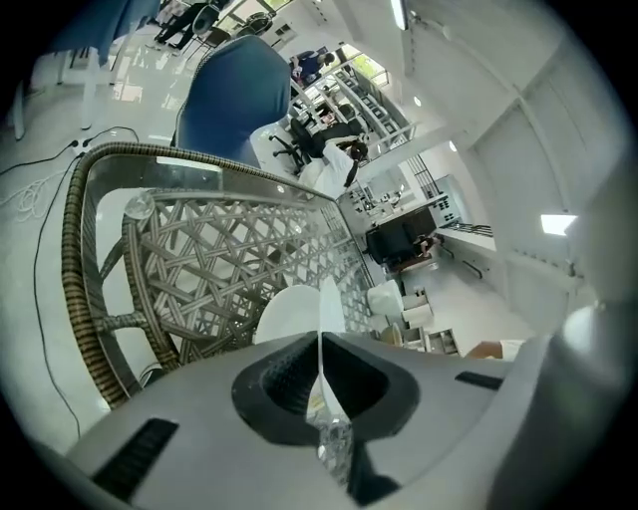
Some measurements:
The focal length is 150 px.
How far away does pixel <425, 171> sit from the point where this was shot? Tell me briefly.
6.10 m from the camera.
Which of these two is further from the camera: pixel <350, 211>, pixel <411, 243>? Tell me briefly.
Pixel <350, 211> is deeper.
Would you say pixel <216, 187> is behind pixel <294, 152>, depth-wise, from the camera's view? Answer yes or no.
No
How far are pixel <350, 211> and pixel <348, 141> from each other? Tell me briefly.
Best guess: 1.57 m.
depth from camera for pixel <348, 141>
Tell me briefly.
Close to 1.46 m.
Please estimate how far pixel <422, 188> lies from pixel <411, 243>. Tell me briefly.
It's about 6.57 m.
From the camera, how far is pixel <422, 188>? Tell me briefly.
Its depth is about 6.47 m.
